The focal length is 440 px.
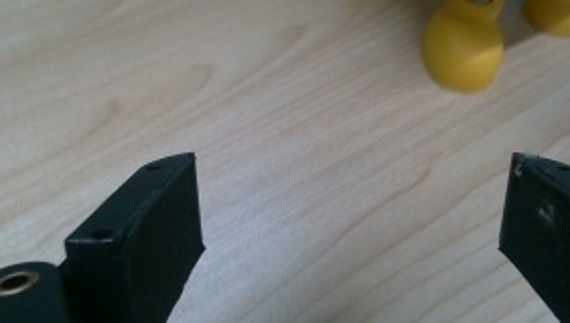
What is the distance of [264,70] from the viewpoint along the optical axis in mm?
199

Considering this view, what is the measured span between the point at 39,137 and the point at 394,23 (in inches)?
6.57

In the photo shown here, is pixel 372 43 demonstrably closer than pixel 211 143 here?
No

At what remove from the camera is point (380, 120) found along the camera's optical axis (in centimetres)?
18.4

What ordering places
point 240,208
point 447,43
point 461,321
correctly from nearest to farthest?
1. point 461,321
2. point 240,208
3. point 447,43

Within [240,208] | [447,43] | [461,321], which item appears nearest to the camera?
[461,321]

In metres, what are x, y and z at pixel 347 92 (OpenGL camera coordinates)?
(0.028, 0.030, -0.192)

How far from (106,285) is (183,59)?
0.493 feet

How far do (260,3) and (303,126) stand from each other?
0.260 feet

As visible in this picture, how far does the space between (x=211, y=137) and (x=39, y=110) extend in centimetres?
7.3

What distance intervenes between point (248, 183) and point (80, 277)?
0.339ft

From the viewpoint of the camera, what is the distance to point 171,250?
85mm

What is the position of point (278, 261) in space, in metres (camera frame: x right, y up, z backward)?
(-0.002, -0.034, -0.153)

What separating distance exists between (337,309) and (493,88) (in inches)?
4.82

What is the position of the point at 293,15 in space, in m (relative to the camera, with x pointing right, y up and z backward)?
(0.004, 0.073, -0.218)

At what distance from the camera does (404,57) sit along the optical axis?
0.666ft

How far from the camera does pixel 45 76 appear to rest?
197mm

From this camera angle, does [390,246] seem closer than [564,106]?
Yes

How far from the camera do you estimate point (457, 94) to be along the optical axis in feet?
0.628

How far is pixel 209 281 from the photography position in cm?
15.0

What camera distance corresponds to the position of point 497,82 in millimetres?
195

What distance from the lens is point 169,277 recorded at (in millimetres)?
83

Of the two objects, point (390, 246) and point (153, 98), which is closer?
point (390, 246)
